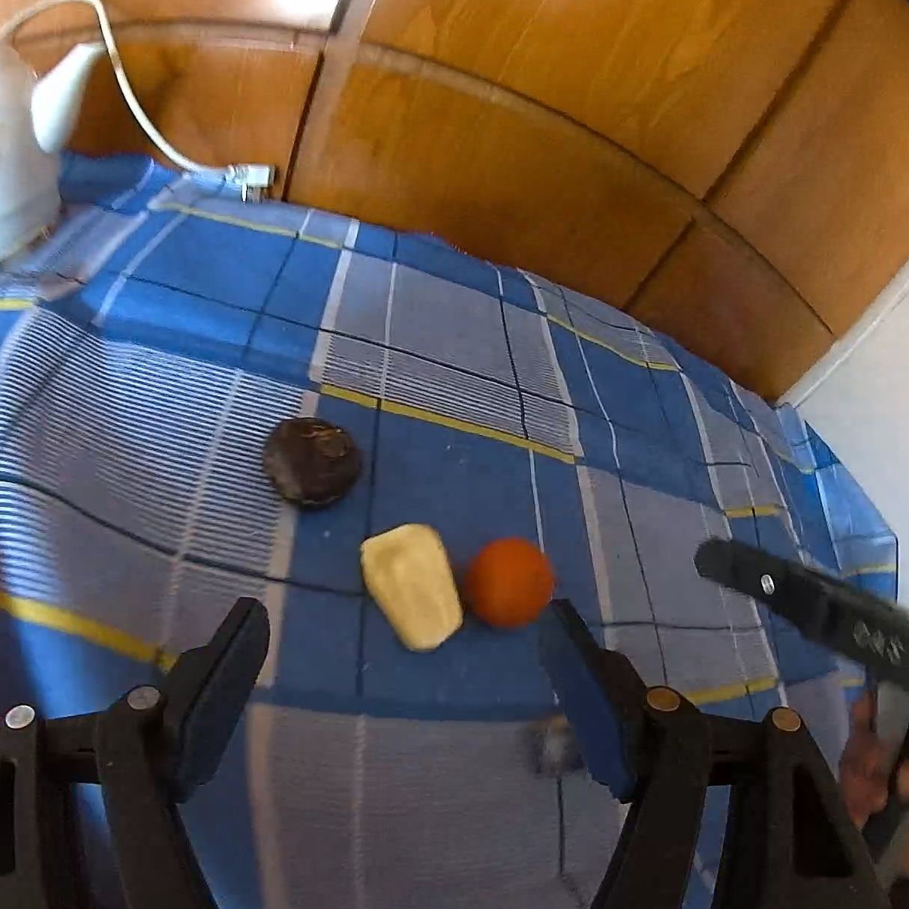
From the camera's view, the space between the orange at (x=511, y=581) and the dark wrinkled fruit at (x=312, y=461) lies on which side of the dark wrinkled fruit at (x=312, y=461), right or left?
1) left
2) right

2

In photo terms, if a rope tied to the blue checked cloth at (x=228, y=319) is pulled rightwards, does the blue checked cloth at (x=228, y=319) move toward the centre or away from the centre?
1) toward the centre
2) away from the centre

1

